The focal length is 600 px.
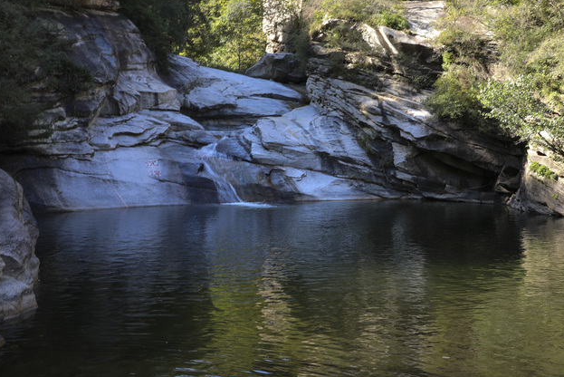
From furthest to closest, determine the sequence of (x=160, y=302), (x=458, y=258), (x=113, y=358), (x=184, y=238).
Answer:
(x=184, y=238) → (x=458, y=258) → (x=160, y=302) → (x=113, y=358)

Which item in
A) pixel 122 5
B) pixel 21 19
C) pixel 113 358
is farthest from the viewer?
pixel 122 5

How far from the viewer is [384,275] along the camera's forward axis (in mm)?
16265

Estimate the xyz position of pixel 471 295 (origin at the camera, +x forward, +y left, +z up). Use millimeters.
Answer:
(13836, -4526, -2568)

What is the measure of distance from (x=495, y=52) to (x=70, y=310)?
30.2 meters

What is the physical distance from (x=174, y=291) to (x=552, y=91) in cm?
2284

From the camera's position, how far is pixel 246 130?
43126 mm

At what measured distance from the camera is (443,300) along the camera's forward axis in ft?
44.3

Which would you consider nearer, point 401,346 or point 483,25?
point 401,346

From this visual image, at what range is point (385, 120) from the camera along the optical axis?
40.3 metres

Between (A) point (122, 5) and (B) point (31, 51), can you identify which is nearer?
(B) point (31, 51)

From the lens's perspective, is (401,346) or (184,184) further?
(184,184)

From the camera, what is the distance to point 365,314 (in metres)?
12.6

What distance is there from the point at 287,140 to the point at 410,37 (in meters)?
11.0

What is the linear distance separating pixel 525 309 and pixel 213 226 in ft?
55.6

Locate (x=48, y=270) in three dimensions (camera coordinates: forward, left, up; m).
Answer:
(17.74, 6.61, -2.35)

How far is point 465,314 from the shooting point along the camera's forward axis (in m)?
12.3

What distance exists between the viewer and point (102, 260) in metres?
19.2

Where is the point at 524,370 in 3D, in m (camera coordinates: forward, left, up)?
(9.14, -3.87, -2.90)

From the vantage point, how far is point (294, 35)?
52.1 meters

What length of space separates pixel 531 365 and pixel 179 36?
45.0 m

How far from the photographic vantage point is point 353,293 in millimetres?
14465

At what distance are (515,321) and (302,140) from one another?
31.2m
